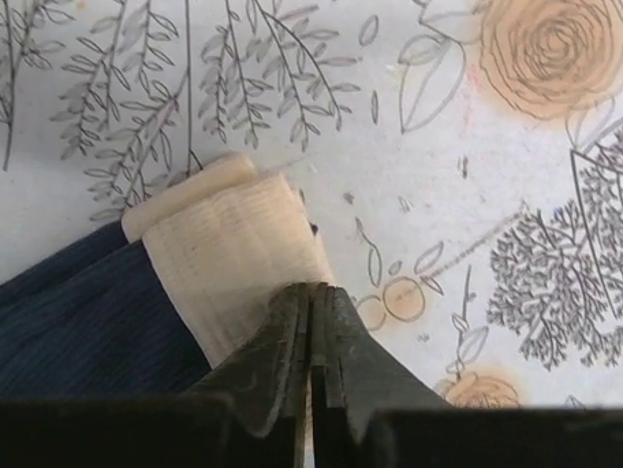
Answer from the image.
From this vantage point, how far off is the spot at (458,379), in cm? ~16.7 cm.
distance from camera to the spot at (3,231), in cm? ~15.6 cm.
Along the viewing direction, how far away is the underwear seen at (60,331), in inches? ~6.0 in.
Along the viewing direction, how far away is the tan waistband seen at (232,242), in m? ~0.141 m.
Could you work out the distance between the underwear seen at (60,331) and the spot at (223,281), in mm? ~47 mm.
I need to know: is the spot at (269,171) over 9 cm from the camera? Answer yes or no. Yes.
